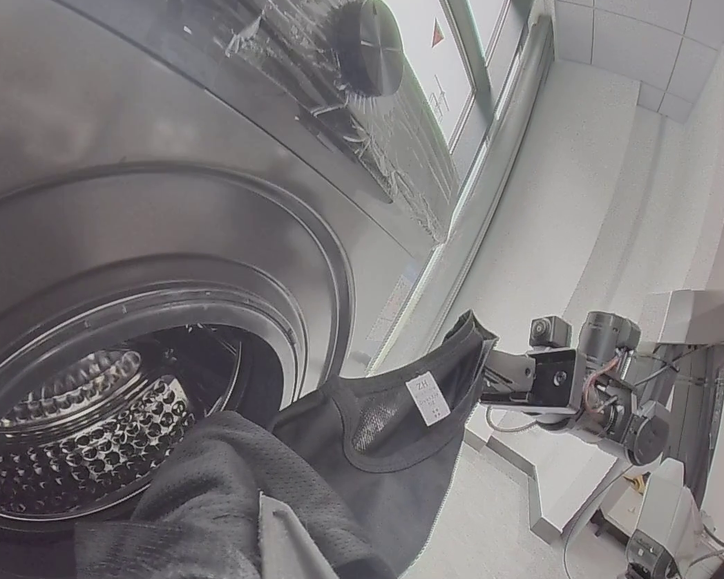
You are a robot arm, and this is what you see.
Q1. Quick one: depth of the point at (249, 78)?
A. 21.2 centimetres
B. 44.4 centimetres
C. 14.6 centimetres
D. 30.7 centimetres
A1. C.

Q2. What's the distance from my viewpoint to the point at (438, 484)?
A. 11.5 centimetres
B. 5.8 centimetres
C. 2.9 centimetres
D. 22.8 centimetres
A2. D.

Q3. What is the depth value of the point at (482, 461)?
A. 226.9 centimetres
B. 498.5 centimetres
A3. A.

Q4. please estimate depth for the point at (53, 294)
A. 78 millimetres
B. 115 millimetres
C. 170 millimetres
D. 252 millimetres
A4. B.

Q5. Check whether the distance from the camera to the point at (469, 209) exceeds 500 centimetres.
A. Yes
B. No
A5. B.

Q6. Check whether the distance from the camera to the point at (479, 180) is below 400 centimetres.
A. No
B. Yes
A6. B.

